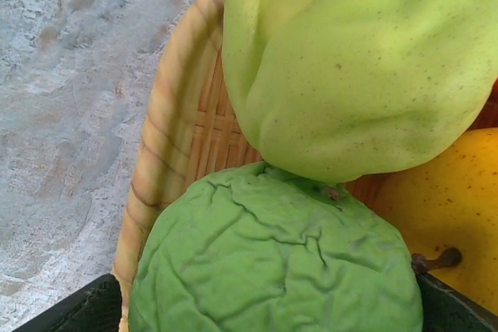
Out of the wrinkled green fruit seen at (274, 287) and the smooth yellow-green fruit seen at (377, 53), which is closer to where the gripper's fingertips are? Format: JSON
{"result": "wrinkled green fruit"}

To land on the yellow fruit seen at (490, 224), should the smooth yellow-green fruit seen at (377, 53) move up or down on screen? Format: JSON
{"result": "down"}

In the wrist camera image, does the yellow fruit seen at (490, 224) need to be moved right or left to be at the smooth yellow-green fruit seen at (377, 53)? Format: JSON
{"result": "left"}

